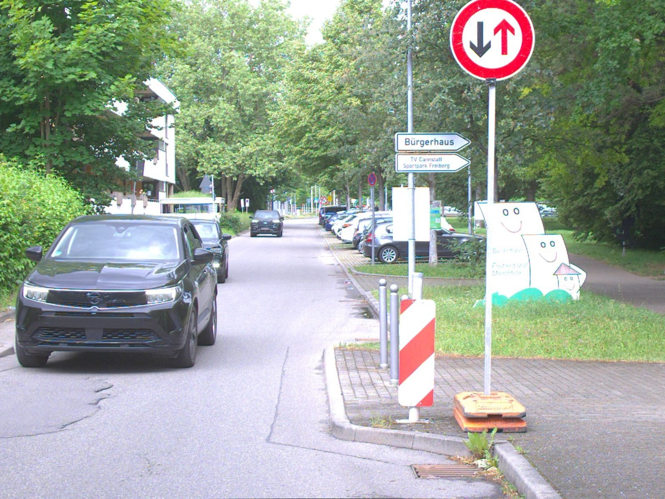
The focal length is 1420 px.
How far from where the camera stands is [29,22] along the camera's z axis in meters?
30.3

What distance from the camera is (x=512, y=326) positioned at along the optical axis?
19796 mm

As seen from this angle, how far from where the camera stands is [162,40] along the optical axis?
108ft

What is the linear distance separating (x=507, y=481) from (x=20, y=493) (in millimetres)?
2852

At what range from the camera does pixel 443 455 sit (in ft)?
30.8

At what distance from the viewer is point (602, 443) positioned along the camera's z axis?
9.30 metres

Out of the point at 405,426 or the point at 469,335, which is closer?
the point at 405,426

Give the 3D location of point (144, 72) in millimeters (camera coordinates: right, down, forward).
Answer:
(-4528, -4248, 34338)

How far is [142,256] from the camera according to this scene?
1801cm

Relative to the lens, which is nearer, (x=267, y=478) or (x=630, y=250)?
(x=267, y=478)

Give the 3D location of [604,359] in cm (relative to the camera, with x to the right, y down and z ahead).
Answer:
(312, 126, 1634)

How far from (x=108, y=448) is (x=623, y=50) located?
1721 centimetres

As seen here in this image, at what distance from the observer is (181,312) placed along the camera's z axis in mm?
14766

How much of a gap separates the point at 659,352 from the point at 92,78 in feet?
57.1

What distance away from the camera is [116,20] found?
105 feet

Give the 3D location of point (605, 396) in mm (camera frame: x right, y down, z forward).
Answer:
(2434, 1303, 12729)

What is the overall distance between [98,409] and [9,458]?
8.31ft

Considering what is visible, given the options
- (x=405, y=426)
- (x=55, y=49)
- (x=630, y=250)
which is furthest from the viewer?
(x=630, y=250)

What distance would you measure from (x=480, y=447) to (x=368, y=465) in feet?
2.84

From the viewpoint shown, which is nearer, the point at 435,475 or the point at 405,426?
the point at 435,475

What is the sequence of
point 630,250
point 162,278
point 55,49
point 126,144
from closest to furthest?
point 162,278 → point 55,49 → point 126,144 → point 630,250

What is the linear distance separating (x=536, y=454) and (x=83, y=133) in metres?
25.6

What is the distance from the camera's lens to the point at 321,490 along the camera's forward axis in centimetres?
825
